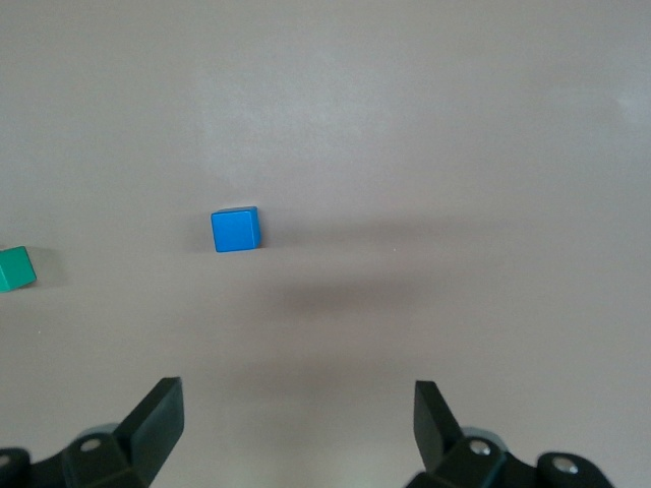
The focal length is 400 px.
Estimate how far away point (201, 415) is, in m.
0.588
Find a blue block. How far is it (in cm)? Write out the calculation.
Position in the image: (236, 226)
Edge pixels: (212, 231), (259, 227)
Apparent size = √((259 − 212)² + (231 − 227)²) = 47 px
True size ≈ 5.7 cm
Depth = focal length × true size / apparent size = 400 × 5.7 / 47 = 48.5 cm
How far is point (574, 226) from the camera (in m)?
0.539
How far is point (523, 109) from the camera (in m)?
0.506
